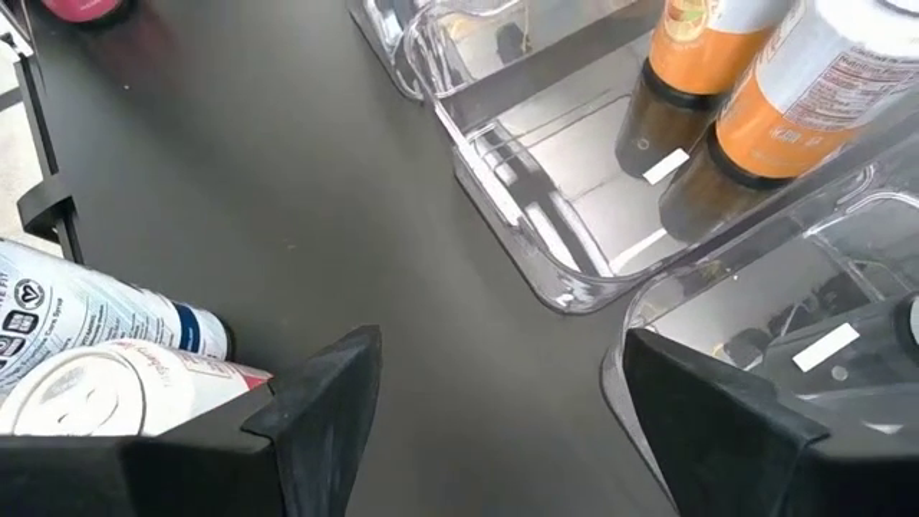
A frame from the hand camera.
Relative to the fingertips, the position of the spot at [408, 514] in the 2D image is lower.
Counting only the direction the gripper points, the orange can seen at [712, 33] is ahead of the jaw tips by 19.9 centimeters.
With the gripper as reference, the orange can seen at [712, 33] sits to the right.
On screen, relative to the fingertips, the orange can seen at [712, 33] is higher.
